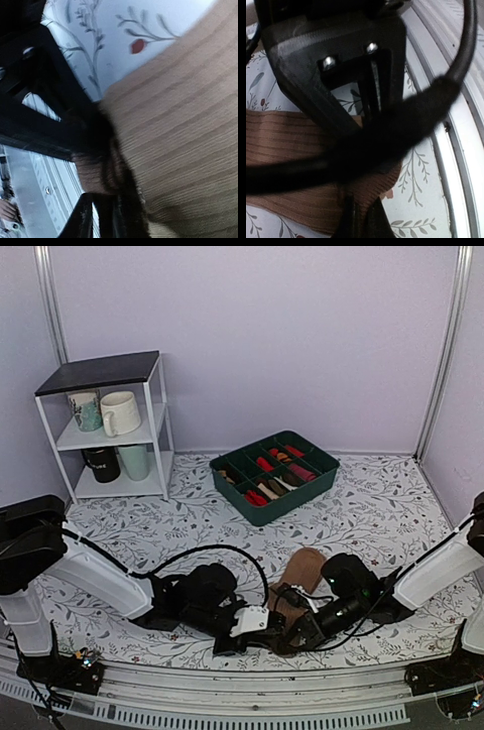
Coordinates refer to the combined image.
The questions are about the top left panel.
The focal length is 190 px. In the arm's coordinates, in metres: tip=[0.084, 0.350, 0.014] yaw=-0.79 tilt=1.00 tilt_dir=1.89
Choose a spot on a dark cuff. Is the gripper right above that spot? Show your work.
Dark cuff: pixel (115, 173)
Spot straight below the gripper: (108, 197)
Offset right in the picture ≈ 0.007 m
Offset up in the picture ≈ 0.018 m
Picture right, in the arm's axes = (cos(yaw), sin(yaw)) = (cos(-0.79), sin(-0.79)) = (0.704, -0.710)
Picture up, in the arm's axes = (-sin(yaw), cos(yaw)) = (0.710, 0.704)
Move = offset right · picture right + offset up · picture up = 0.007 · (0.704, -0.710) + 0.018 · (0.710, 0.704) = (0.018, 0.008) m
Goal = tip + move = (0.084, 0.350) + (0.018, 0.008) = (0.102, 0.358) m
Distance to move = √(0.018² + 0.008²) = 0.01970 m
Lined up (within 0.02 m)? 0.01970 < 0.02, so yes
